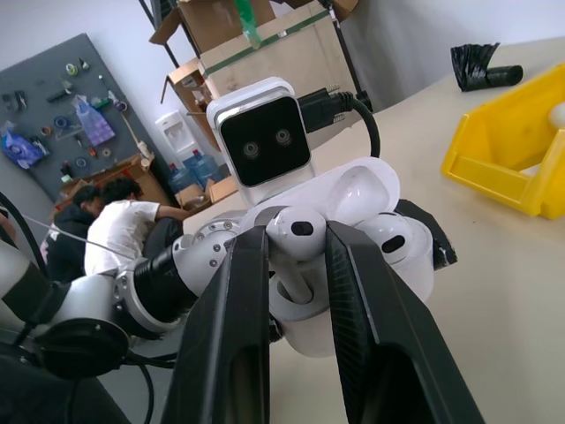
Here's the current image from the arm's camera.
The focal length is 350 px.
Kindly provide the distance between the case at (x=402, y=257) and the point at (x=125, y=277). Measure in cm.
24.1 centimetres

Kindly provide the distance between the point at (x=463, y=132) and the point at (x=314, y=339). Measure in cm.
34.3 centimetres

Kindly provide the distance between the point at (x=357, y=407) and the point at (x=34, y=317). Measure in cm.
27.7 centimetres

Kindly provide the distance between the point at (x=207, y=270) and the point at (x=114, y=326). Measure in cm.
8.3 centimetres

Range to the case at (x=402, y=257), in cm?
10.6 centimetres

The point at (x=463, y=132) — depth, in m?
0.371 metres

